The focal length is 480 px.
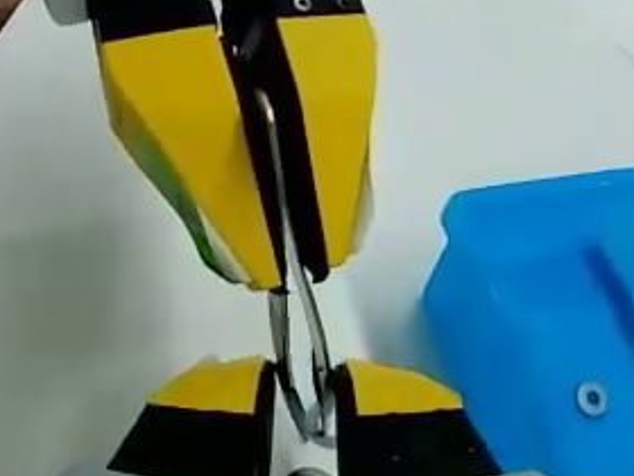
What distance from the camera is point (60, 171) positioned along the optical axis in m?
0.208

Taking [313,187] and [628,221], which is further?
[628,221]

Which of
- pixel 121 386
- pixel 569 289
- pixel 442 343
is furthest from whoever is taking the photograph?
pixel 569 289

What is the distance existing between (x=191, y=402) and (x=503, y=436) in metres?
0.102

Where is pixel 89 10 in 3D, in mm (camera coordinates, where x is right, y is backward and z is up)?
(-42, -72, 40)

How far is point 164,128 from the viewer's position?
7.2 centimetres

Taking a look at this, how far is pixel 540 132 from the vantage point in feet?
0.913

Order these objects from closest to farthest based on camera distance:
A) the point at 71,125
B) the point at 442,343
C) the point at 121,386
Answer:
1. the point at 121,386
2. the point at 442,343
3. the point at 71,125

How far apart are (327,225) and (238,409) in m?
0.039

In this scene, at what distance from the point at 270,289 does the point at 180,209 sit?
0.021 metres

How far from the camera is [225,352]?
16.9cm

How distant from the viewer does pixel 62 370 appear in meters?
0.152

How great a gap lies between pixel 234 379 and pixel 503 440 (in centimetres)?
9.4

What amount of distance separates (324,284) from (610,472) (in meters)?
0.143

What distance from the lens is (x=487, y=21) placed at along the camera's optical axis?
37.7 cm

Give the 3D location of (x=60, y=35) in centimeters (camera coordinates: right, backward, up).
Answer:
(-18.4, -28.3, 13.7)

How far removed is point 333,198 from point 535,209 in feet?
0.399

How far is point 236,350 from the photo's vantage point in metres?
0.170

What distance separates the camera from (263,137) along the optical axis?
82 millimetres

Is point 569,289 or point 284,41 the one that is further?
point 569,289

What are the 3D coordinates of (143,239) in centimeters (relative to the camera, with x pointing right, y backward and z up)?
(-7.3, -19.3, -0.2)

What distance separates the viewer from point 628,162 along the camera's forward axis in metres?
0.274

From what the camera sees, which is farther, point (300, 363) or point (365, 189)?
point (300, 363)
